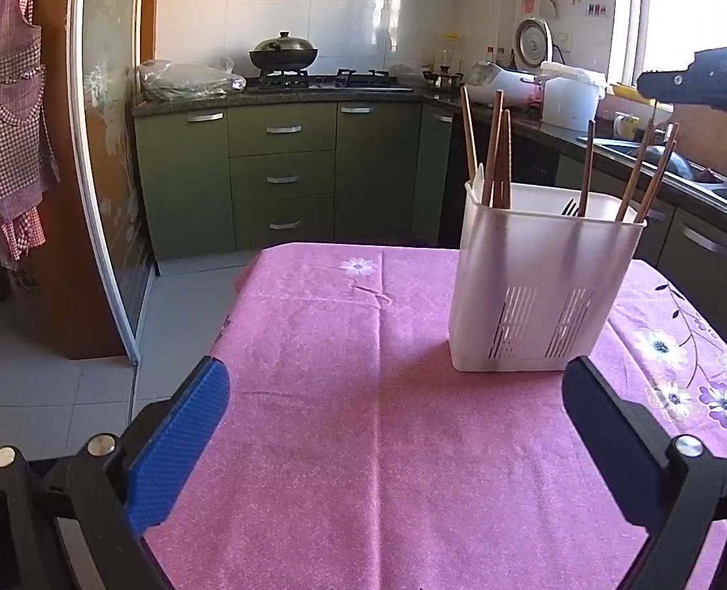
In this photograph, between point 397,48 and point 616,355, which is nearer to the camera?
point 616,355

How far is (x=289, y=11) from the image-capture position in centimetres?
170.1

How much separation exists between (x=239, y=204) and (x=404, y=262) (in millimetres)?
1374

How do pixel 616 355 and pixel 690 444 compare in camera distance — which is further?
pixel 616 355

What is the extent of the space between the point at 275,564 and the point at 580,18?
1.972 metres

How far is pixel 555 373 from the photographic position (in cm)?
34.2

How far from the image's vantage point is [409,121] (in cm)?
170.8

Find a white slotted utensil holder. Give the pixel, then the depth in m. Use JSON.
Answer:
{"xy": [542, 279], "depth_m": 0.283}

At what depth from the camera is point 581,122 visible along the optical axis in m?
1.132

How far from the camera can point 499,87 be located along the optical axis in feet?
4.334

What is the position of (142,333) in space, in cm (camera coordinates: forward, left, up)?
(141.5, 87.1, -17.0)

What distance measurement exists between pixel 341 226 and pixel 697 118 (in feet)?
5.269

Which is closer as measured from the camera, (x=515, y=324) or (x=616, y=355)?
(x=515, y=324)

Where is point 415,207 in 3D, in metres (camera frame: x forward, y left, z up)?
(1.951, -0.255, 0.435)

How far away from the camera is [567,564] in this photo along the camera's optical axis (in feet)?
0.628

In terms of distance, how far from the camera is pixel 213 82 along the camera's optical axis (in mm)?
1449

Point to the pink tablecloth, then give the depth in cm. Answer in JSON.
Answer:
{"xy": [398, 475], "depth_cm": 26.1}

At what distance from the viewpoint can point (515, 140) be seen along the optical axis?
1141 mm

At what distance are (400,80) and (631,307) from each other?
2002 mm
